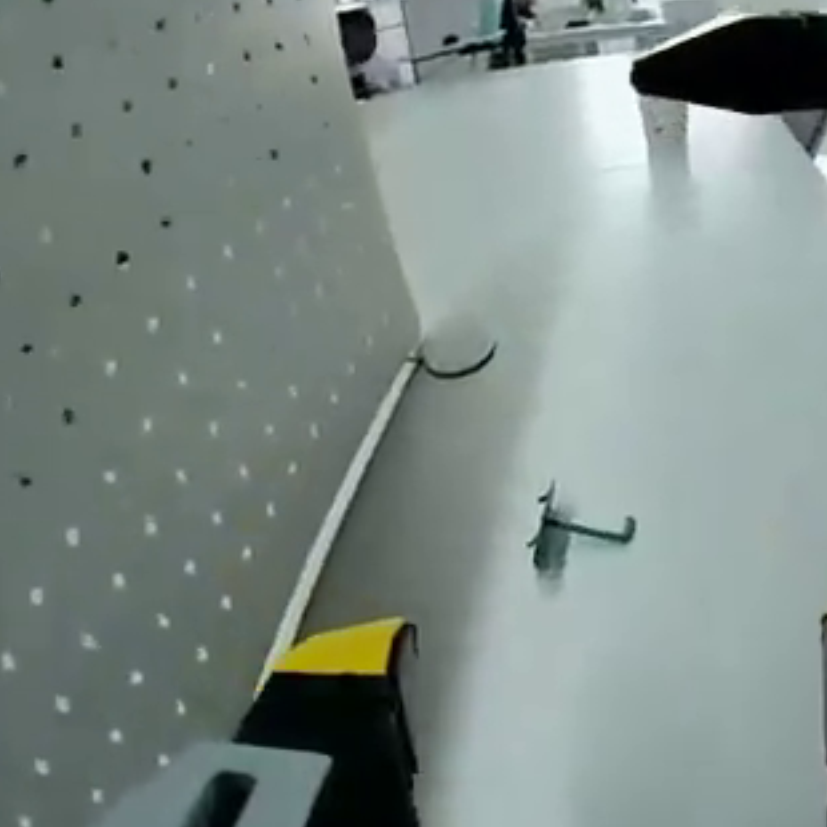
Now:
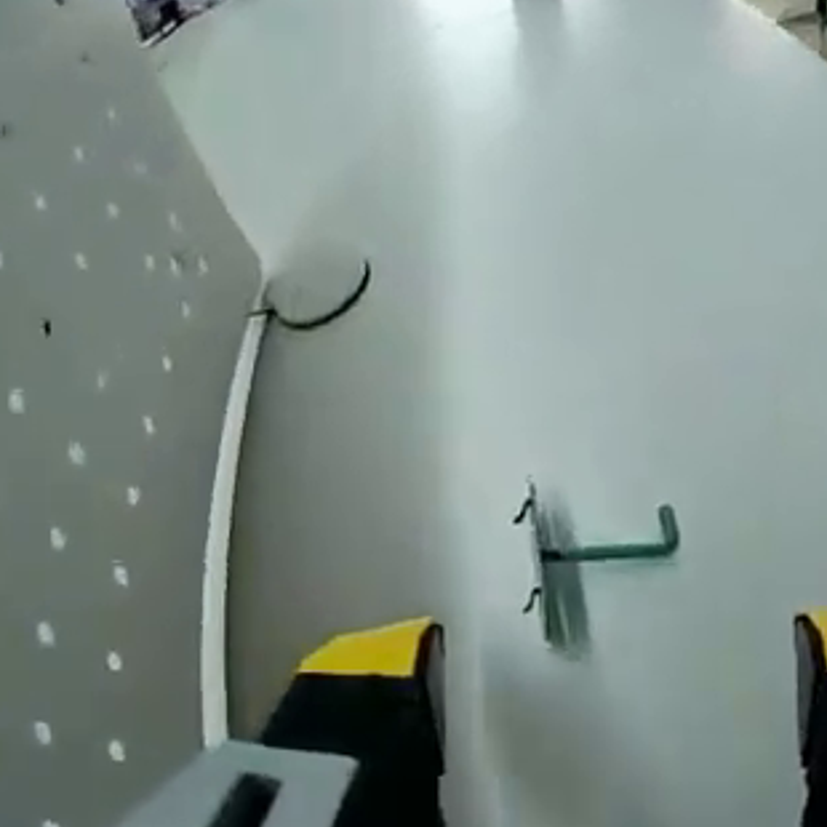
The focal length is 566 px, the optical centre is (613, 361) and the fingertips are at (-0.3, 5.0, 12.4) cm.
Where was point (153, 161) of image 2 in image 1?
[345, 204]
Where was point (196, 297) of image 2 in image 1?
[373, 333]
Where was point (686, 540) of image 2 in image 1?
[639, 537]
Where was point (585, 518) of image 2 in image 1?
[583, 510]
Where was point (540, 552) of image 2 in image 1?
[545, 519]
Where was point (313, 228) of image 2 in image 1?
[464, 304]
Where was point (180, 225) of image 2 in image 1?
[360, 265]
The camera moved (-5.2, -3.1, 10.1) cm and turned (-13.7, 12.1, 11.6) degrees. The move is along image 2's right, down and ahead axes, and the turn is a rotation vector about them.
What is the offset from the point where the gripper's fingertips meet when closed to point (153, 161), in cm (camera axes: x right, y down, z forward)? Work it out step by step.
Match in image 1: (345, 204)
Lens distortion: too large to triangulate
Depth ≈ 15.0 cm
Right of the camera ≈ -17.3 cm
Down from the camera ≈ -7.5 cm
Offset = (right, down, depth) − fingertips = (-17.3, -7.5, 15.0) − (-0.3, 5.0, 12.4) = (-17.0, -12.5, 2.6) cm
If I closed now, would that point be between the fingertips? no
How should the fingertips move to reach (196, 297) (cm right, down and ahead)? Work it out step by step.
Match in image 1: (373, 333)
Lens distortion: too large to triangulate
Depth ≈ 17.8 cm
Right of the camera ≈ -16.5 cm
Down from the camera ≈ -2.5 cm
Offset = (right, down, depth) − fingertips = (-16.5, -2.5, 17.8) − (-0.3, 5.0, 12.4) = (-16.2, -7.5, 5.4) cm
If I closed now, would that point be between the fingertips? no
